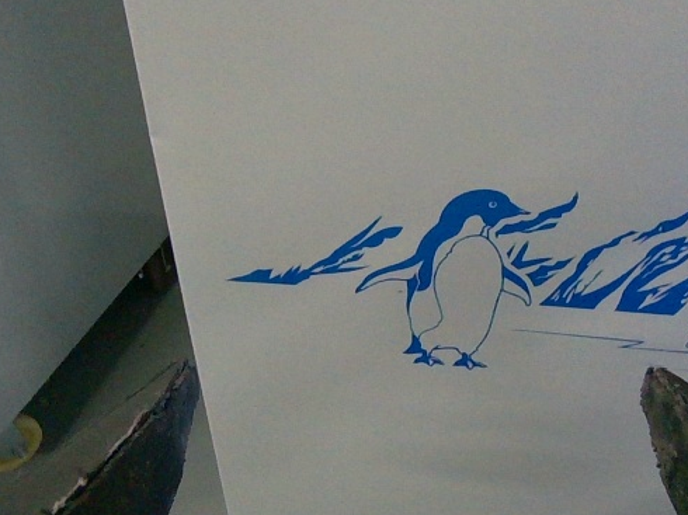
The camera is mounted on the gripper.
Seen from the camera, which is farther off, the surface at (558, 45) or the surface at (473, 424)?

the surface at (473, 424)

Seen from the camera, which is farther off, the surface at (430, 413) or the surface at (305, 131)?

the surface at (430, 413)

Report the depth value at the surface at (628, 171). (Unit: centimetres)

around 27 cm

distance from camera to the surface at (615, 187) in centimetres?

around 28 cm

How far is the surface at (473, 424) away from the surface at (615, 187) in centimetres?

around 17 cm

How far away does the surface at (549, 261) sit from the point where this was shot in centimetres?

around 30 cm

